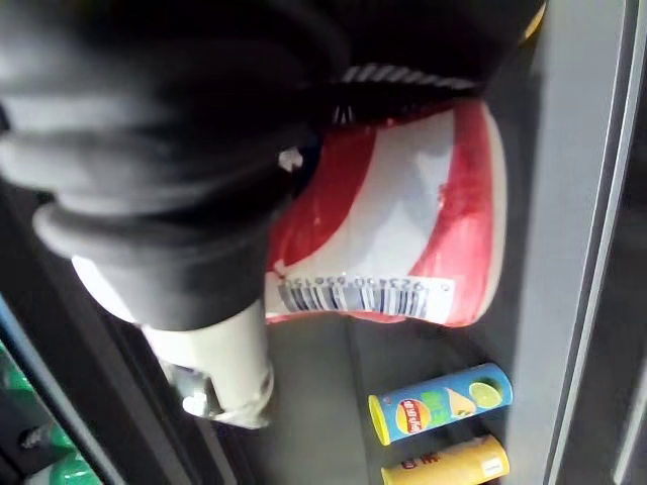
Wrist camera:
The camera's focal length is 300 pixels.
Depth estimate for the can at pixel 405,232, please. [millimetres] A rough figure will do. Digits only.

76

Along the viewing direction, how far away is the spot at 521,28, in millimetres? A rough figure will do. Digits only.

72

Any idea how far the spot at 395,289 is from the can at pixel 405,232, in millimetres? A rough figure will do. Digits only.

15

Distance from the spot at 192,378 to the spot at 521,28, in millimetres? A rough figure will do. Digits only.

116

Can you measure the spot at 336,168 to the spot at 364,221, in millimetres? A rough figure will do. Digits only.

15

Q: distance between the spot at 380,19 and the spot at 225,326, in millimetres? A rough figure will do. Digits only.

74

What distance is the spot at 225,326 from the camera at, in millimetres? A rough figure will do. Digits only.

72

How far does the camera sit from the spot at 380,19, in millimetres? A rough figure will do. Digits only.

62

